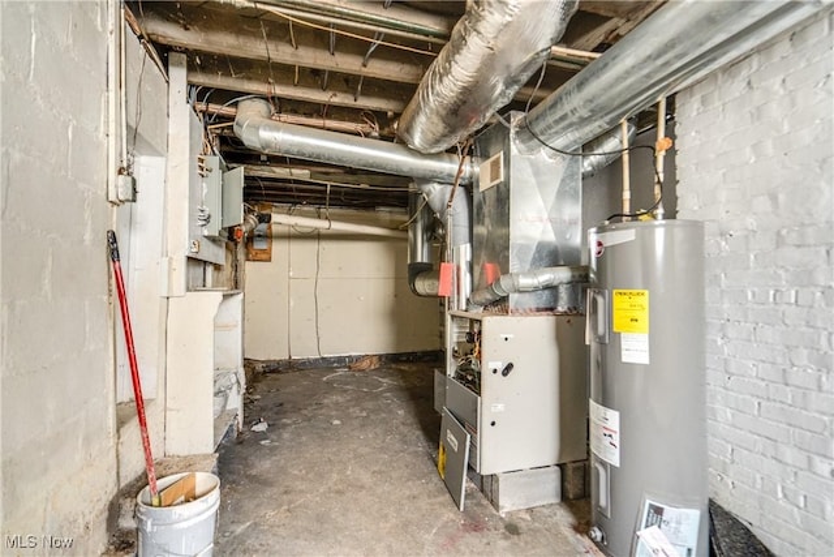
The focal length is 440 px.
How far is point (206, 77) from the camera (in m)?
2.49
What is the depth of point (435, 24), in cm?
198.3
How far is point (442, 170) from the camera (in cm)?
263.9
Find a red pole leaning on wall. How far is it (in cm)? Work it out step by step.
Pixel: (133, 365)
Endpoints: (110, 230), (157, 504)
Apparent span = sqrt((157 - 110)^2 + (504 - 230)^2) = 278 px
True span: about 110.8 cm
Distance from the camera = focal length * true span / apparent span = 440 * 110.8 / 278 = 175.4 cm
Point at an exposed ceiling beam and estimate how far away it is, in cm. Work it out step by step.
Pixel: (292, 91)
Endpoints: (188, 73), (404, 105)
Apparent span = sqrt((404 - 188)^2 + (105 - 73)^2) = 218 px
True span: about 125.8 cm
Distance from the camera = focal length * true span / apparent span = 440 * 125.8 / 218 = 253.9 cm
